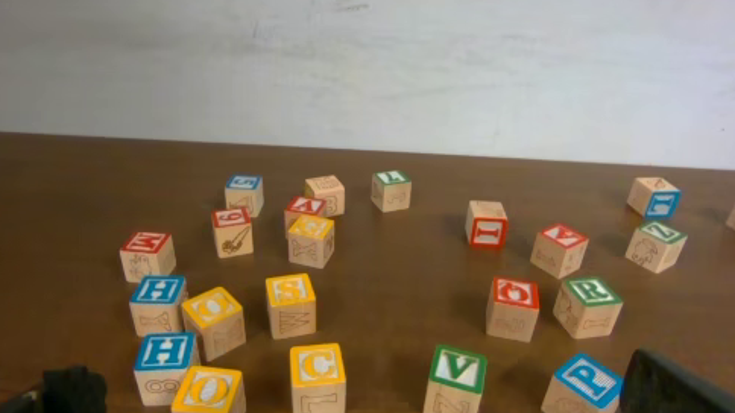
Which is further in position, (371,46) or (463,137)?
(463,137)

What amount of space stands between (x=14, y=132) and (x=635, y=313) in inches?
29.11

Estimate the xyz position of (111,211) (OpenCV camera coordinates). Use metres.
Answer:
(-0.251, 0.005, 0.472)

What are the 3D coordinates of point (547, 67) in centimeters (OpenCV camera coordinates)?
(20.5, -15.8, 57.2)

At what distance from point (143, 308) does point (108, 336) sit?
0.132 ft

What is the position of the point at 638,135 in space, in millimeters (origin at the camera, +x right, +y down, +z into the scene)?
(329, -85, 610)

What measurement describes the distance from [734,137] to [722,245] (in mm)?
209

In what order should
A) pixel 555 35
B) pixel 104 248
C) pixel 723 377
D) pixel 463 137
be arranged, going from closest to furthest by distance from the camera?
pixel 723 377, pixel 104 248, pixel 555 35, pixel 463 137

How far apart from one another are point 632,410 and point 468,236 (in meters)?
0.36

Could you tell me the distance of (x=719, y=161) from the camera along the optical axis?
62.4 centimetres

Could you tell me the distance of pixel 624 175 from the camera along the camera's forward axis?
0.60 metres

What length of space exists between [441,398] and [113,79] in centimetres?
54.8

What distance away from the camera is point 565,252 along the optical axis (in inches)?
15.80

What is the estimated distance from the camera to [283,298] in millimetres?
330

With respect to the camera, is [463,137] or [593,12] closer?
[593,12]

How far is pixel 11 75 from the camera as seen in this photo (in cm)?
60.2

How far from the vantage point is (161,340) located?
28.7 cm

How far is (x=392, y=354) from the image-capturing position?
1.082ft

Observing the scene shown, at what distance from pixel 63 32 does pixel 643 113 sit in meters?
0.70

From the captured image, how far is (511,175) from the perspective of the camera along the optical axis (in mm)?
584

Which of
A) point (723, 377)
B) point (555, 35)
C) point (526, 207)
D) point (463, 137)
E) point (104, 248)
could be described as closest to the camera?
point (723, 377)

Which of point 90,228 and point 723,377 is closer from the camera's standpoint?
point 723,377

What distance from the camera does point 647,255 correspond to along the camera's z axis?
428mm
